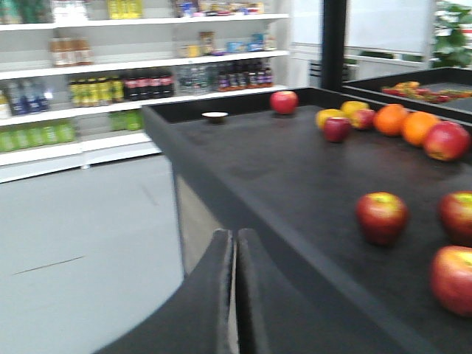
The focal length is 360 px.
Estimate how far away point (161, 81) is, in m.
2.992
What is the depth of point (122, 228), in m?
1.979
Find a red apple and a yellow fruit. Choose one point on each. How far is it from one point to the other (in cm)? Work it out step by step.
Red apple: pixel (446, 143), depth: about 89.3 cm
Yellow fruit: pixel (323, 114), depth: about 115.5 cm
Offset across the image: about 25.7 cm
Depth offset = 115.5 - 89.3 = 26.2 cm
Total distance = sqrt(offset across the image^2 + depth offset^2) = sqrt(25.7^2 + 26.2^2) = 36.7 cm
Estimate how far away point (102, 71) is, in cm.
293.9
